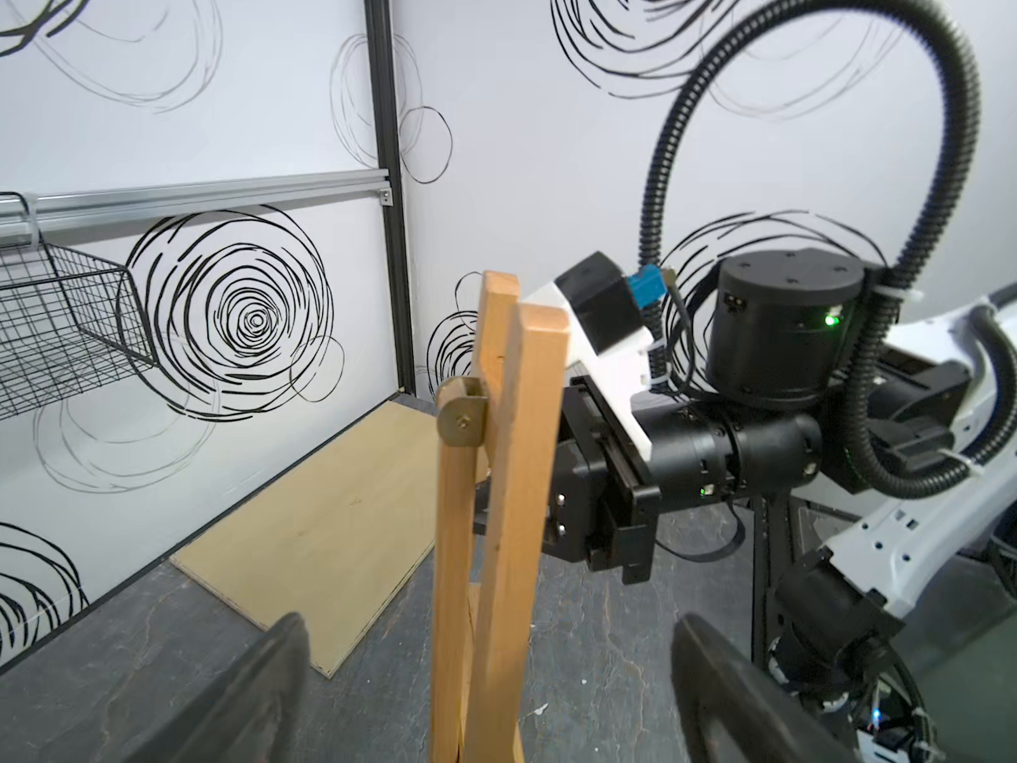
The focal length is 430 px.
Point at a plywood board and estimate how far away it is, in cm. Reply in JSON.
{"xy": [320, 549], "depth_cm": 59.0}
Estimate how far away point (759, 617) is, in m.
0.519
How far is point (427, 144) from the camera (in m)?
0.770
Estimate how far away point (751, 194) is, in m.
0.567
